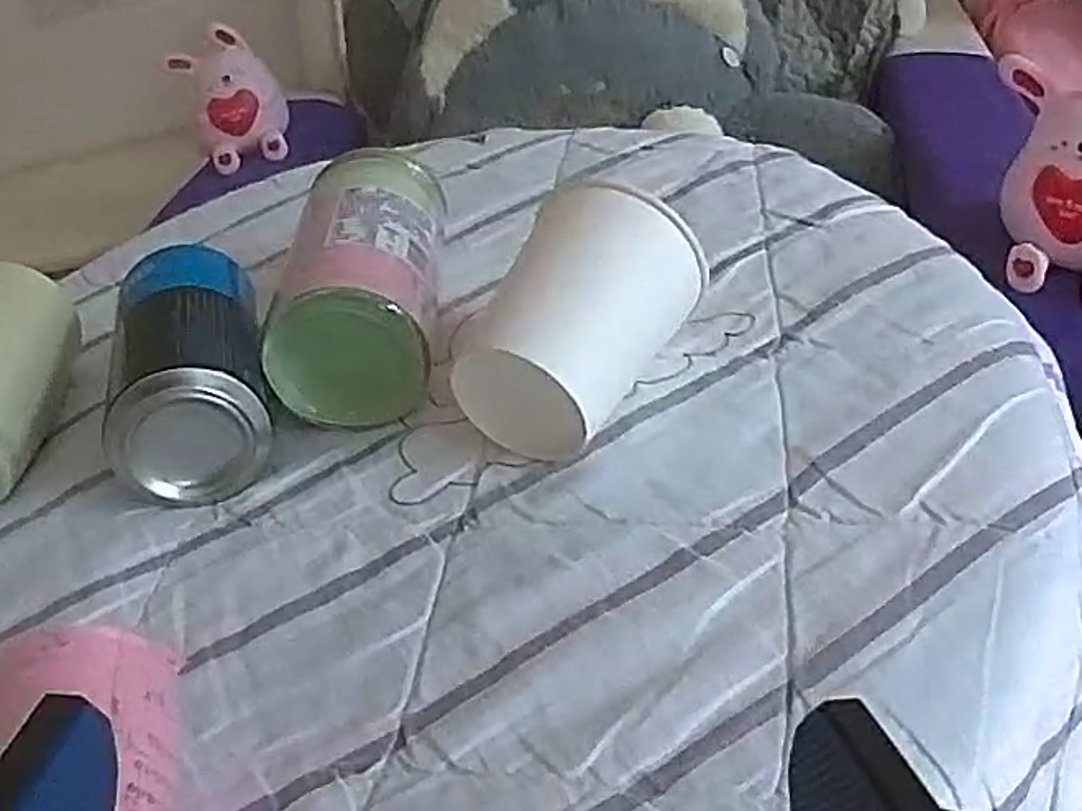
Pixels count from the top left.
> Can you tell me if the white paper cup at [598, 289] is too wide for a gripper that opens to 4 cm? Format: JSON
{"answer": true}
> Does sliding the grey plush cat across to the white paper cup bring it closer to the camera or take it farther from the camera? Format: JSON
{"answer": "closer"}
> If the white paper cup were slid to the grey plush cat, which way would it move in the image, down or up? Format: JSON
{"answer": "up"}
